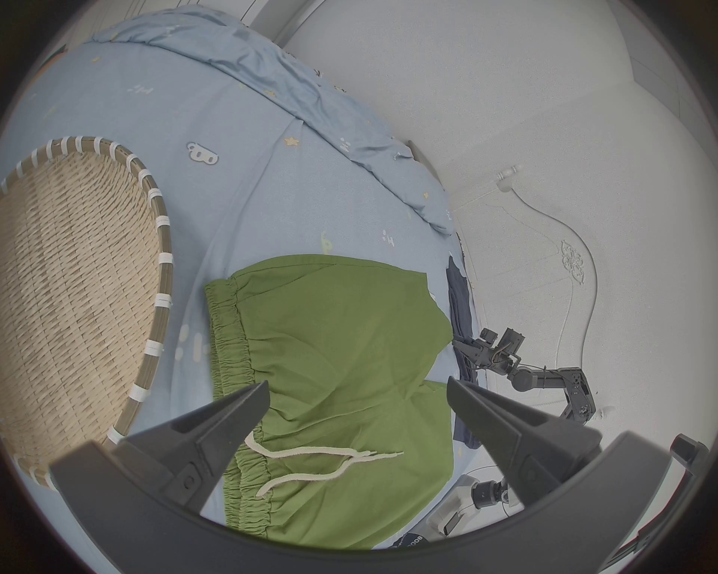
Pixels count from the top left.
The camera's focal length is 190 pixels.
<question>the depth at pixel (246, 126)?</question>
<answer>It's about 25.1 centimetres away.</answer>
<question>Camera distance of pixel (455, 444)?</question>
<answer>Approximately 42.0 centimetres.</answer>
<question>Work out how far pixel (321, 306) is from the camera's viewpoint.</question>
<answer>Pixel (321, 306) sits about 23.2 centimetres away.</answer>
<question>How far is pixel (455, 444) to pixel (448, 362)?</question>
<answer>Close to 24.6 centimetres.</answer>
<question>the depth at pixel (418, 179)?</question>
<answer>Close to 65.7 centimetres.</answer>
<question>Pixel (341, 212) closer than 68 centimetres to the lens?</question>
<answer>Yes</answer>
